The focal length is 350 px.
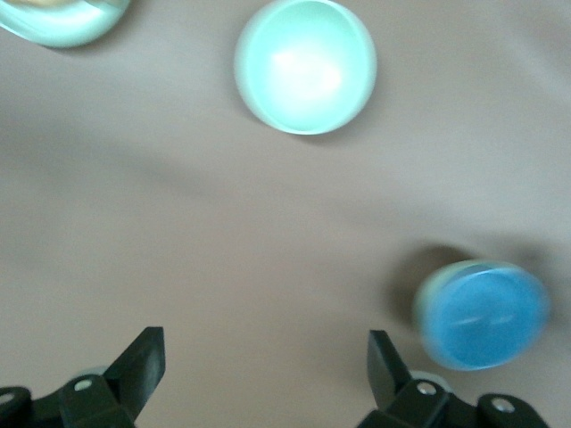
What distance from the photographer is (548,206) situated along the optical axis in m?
0.436

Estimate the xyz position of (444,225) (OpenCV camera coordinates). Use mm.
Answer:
(202, 9, 445)

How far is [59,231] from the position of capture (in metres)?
0.463

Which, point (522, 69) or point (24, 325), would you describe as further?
point (24, 325)

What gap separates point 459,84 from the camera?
40.8cm

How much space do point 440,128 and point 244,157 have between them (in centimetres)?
24.4

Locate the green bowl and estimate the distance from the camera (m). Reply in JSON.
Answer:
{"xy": [307, 67], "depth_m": 0.401}

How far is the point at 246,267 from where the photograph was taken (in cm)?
46.6

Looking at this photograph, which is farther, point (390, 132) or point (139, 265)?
point (139, 265)

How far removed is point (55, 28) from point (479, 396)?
73.2 cm

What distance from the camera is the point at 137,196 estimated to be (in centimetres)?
45.0

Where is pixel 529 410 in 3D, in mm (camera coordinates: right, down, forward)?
(67, 53, 95)

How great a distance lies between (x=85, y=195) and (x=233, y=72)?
0.824 ft

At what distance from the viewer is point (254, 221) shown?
1.484 feet

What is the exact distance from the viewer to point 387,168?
43.2cm

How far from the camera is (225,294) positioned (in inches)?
18.71

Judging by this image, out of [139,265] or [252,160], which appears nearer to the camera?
[252,160]

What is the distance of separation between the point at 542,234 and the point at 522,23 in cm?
25.6
